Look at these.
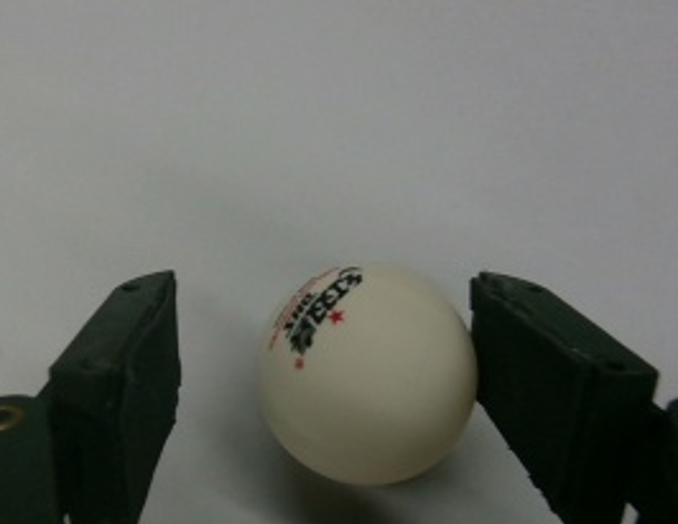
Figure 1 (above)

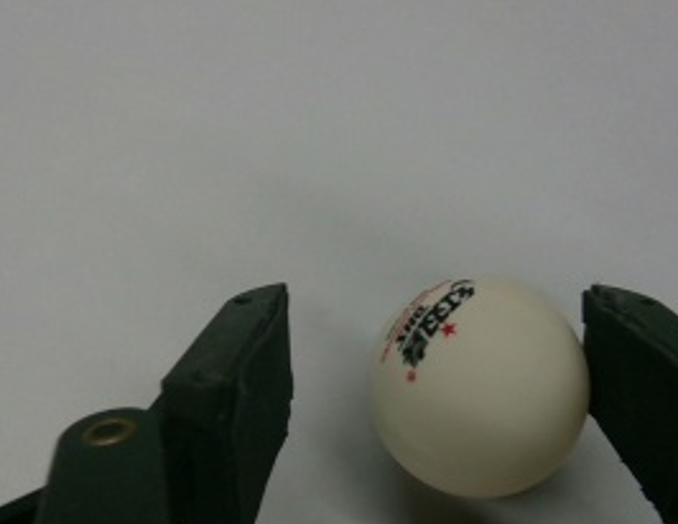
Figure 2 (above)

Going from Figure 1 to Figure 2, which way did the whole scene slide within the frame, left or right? right
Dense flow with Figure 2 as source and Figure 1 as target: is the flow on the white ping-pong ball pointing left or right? left
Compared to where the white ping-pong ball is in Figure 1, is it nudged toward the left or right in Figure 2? right
